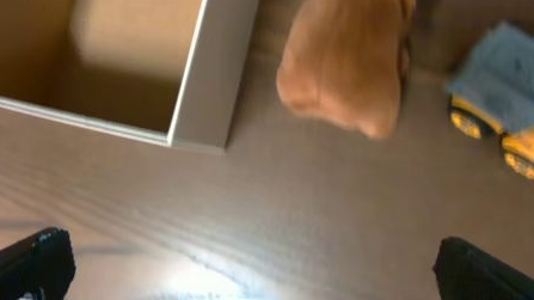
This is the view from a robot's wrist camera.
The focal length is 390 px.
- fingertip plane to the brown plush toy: 15.1 cm
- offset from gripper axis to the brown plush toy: 5.4 cm right and 0.4 cm up
